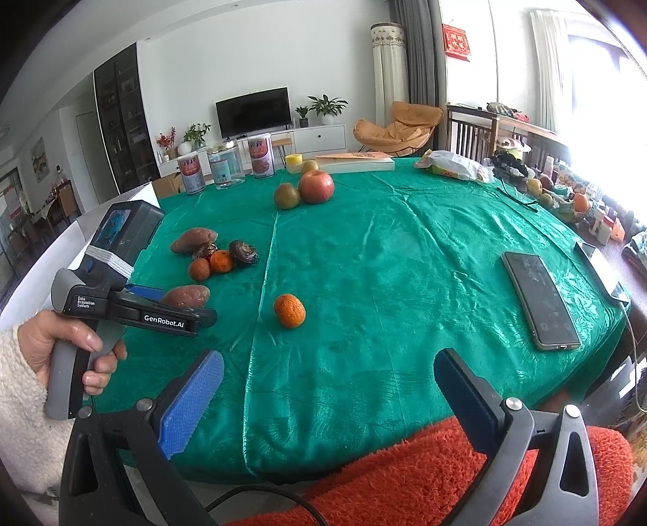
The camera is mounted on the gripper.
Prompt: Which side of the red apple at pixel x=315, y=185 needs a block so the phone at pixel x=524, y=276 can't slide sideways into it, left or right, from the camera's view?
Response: right

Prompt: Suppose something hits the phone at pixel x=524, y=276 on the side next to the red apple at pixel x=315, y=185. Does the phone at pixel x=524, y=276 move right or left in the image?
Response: right

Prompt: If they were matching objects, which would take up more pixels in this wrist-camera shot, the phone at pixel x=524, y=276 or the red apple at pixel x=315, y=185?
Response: the phone

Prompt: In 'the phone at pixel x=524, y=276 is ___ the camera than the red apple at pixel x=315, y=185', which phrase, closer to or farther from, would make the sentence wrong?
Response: farther from

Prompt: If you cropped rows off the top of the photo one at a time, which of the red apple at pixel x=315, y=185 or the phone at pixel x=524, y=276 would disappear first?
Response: the red apple

